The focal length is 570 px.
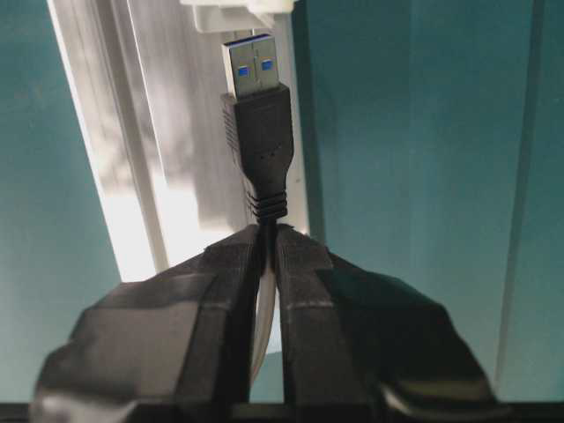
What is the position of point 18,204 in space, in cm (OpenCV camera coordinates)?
(-8.5, -0.5, 18.6)

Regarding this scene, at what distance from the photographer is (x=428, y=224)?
0.719 feet

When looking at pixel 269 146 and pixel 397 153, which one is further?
pixel 397 153

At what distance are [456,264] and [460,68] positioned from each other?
79 millimetres

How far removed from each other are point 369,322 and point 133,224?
0.106m

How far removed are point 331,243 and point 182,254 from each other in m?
0.062

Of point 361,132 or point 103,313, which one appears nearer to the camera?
point 103,313

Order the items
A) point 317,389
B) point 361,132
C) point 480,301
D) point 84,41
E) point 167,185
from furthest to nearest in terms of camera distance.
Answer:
point 480,301
point 361,132
point 167,185
point 84,41
point 317,389

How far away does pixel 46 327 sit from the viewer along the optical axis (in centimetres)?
20.9

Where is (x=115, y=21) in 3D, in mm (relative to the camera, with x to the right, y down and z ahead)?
(-41, -50, 143)

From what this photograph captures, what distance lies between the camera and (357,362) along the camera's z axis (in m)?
0.072

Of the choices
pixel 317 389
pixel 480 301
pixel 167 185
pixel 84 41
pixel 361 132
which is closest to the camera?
pixel 317 389

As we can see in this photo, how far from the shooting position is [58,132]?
17.9cm

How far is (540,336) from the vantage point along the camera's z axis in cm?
25.8

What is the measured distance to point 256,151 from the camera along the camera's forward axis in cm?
15.6

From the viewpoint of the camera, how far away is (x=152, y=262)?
176 millimetres

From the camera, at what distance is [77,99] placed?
0.486ft

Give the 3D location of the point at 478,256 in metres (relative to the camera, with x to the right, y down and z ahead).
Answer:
(0.080, 0.015, 0.231)

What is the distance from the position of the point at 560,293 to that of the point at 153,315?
0.722 feet

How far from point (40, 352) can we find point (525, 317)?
0.657 feet

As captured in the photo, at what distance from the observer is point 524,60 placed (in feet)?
0.641

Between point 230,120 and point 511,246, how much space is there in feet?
0.449

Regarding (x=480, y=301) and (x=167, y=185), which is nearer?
(x=167, y=185)
